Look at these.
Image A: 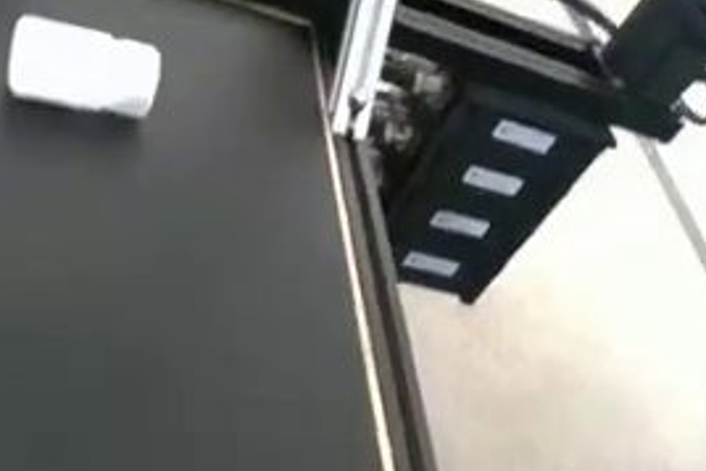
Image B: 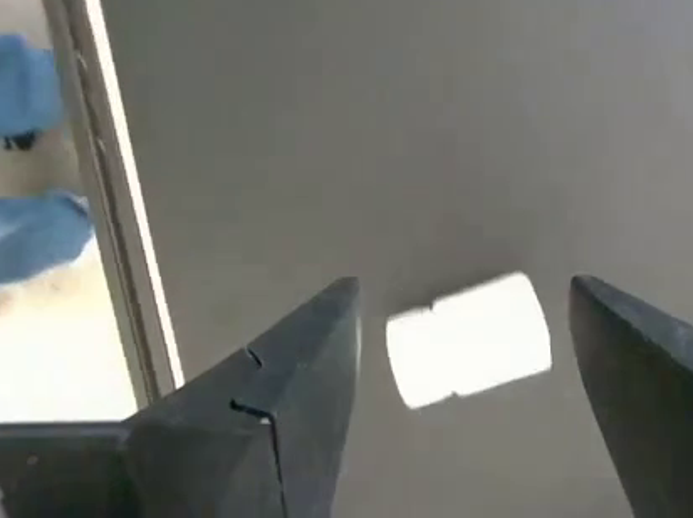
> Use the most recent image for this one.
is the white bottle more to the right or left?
Right.
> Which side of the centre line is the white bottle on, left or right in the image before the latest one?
Left.
